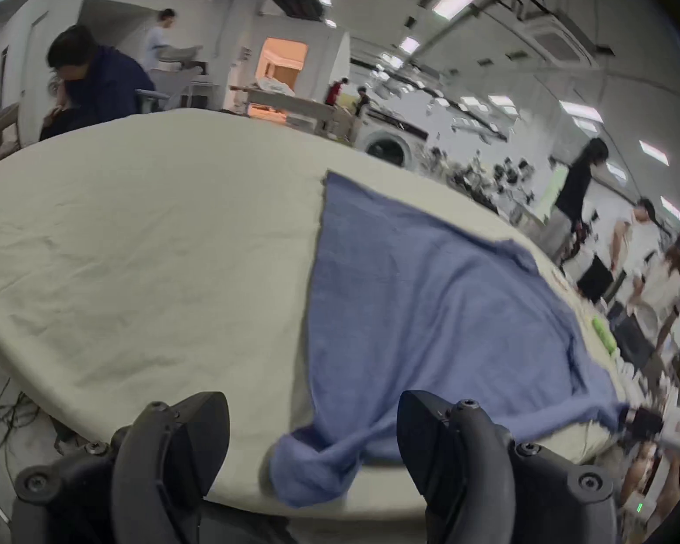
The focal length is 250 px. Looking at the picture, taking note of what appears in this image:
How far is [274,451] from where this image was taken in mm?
113

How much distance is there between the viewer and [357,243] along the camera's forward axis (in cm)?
29.7

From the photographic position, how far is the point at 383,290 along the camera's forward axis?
247 millimetres

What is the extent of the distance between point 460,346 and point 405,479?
14.2 cm

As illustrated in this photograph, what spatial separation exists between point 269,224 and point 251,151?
31.6 cm

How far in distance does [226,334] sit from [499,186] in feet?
19.81

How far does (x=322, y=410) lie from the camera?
135 mm

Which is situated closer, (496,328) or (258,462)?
(258,462)

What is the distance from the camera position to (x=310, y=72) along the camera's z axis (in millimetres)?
5088

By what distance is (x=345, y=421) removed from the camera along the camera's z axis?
0.443 ft

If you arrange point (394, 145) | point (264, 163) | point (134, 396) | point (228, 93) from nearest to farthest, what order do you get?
point (134, 396) < point (264, 163) < point (394, 145) < point (228, 93)

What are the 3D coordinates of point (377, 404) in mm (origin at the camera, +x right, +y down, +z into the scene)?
(28, 90, 153)

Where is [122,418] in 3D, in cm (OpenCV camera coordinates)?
(-11.6, 7.9, 8.2)

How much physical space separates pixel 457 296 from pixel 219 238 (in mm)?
285

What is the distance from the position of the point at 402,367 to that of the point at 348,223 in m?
0.21

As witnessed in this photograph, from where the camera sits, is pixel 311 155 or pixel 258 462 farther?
pixel 311 155

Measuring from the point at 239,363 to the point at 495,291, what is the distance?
39.2cm

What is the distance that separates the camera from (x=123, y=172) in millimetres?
252

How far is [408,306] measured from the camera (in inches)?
9.54

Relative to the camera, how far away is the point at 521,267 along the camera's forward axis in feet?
1.69

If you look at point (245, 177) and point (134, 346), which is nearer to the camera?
point (134, 346)

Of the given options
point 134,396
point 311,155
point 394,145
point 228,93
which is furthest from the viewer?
point 228,93

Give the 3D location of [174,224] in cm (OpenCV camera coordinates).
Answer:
(-16.5, -5.0, 21.0)
